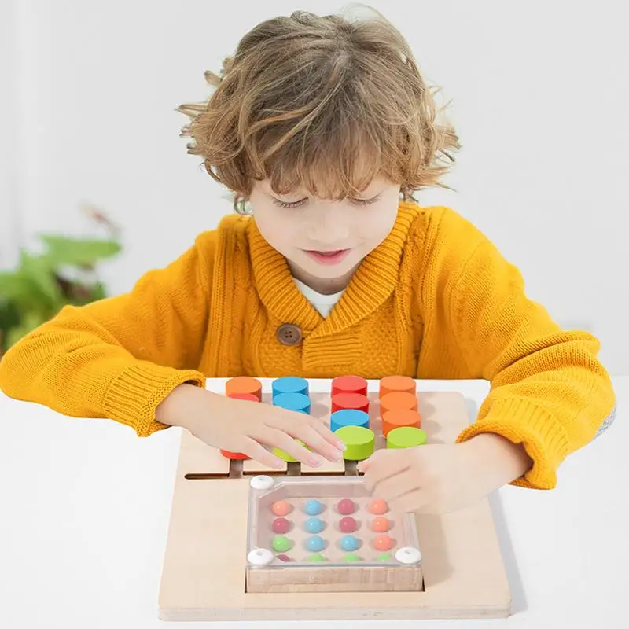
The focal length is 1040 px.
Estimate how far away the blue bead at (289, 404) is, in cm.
113.5
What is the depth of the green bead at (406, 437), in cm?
105.9
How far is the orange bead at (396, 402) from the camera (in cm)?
112.8
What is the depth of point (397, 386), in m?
1.153
